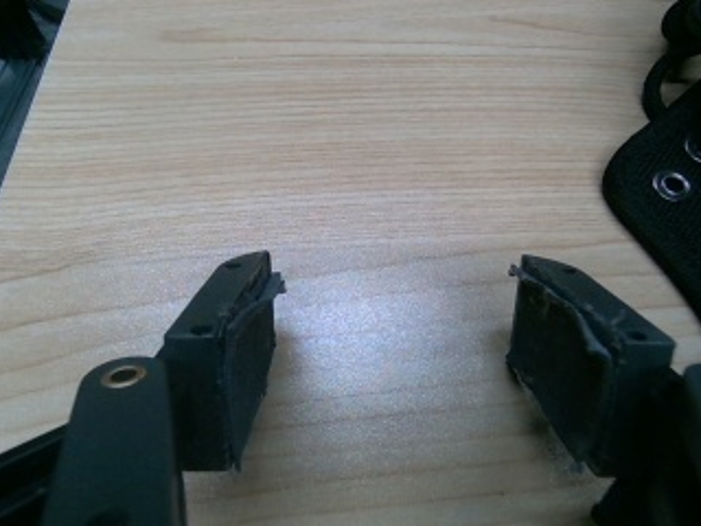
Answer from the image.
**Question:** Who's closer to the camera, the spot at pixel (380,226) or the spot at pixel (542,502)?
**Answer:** The spot at pixel (542,502) is in front.

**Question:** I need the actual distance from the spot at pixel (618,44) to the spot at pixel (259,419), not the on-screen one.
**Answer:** My estimate is 6.8 inches.

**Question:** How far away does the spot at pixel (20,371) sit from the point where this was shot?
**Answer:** 4.2 inches, roughly.

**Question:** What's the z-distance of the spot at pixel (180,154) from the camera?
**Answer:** 5.4 inches or so.

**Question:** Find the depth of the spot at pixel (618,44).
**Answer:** About 6.6 inches.

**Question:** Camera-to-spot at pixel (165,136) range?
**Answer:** Somewhere near 5.6 inches.

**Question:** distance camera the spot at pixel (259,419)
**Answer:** I'd estimate 4.0 inches.

